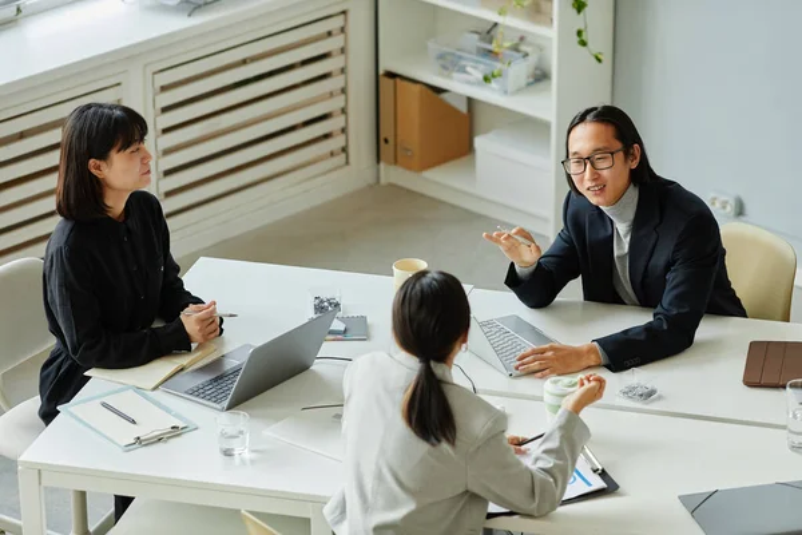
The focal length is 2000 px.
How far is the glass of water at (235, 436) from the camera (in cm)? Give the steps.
Opposite edges: (233, 410), (233, 456)
Real size ~ 9.6 cm
Apparent size = 456 - 410 = 46 px
Distance = focal length * real size / apparent size = 2000 * 9.6 / 46 = 417.4 cm
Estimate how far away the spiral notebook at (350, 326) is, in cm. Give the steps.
Opposite edges: (327, 333), (368, 333)
Real size ~ 10.1 cm
Apparent size = 368 - 327 = 41 px
Distance = focal length * real size / apparent size = 2000 * 10.1 / 41 = 492.7 cm
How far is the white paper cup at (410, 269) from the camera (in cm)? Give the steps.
Opposite edges: (394, 288), (427, 263)
Real size ~ 10.1 cm
Apparent size = sqrt((427 - 394)**2 + (288 - 263)**2) = 41 px
Distance = focal length * real size / apparent size = 2000 * 10.1 / 41 = 492.7 cm
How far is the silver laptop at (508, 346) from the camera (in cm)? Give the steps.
Opposite edges: (468, 348), (555, 341)
Real size ~ 20.6 cm
Apparent size = sqrt((555 - 468)**2 + (348 - 341)**2) = 87 px
Distance = focal length * real size / apparent size = 2000 * 20.6 / 87 = 473.6 cm
